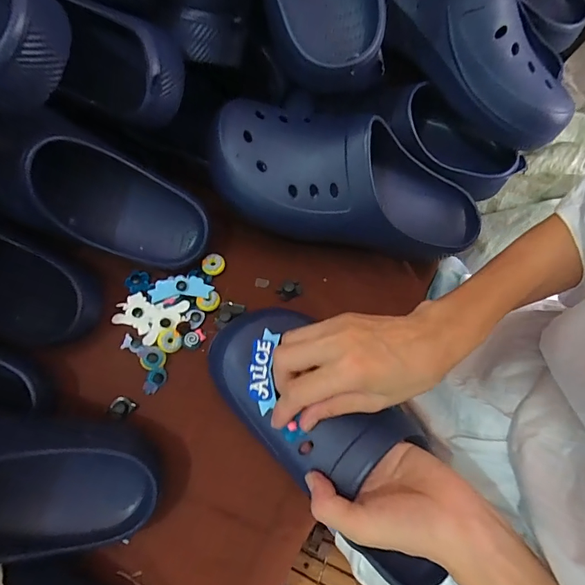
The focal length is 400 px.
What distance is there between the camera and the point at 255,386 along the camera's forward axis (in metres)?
0.307

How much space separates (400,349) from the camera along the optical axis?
27.0 centimetres

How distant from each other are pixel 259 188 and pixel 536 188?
2.085ft

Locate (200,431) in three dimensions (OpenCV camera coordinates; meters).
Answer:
(-0.088, 0.133, 0.384)

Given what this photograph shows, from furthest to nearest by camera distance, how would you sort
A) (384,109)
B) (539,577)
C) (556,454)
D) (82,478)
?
1. (384,109)
2. (82,478)
3. (556,454)
4. (539,577)

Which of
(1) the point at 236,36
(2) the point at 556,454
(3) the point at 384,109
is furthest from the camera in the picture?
(3) the point at 384,109

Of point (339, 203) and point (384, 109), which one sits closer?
point (339, 203)

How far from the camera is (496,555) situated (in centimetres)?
24.7

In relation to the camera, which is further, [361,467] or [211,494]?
[211,494]

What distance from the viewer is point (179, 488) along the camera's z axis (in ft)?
1.205

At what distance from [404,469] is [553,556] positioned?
0.098m

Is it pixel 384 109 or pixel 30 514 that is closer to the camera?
pixel 30 514

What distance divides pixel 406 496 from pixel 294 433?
0.291 ft

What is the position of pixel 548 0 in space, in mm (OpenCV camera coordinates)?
(337, -384, 525)

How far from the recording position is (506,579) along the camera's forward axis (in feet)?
0.808

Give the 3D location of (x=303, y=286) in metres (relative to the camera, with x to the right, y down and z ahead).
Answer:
(0.012, -0.006, 0.428)

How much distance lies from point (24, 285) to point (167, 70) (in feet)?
0.857

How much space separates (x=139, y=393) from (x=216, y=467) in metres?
0.103

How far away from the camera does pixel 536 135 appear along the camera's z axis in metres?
0.392

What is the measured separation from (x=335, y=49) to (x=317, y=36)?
0.018 m

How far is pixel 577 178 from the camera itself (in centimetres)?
72.5

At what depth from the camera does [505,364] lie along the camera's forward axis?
0.395 metres

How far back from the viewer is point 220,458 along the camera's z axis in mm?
379
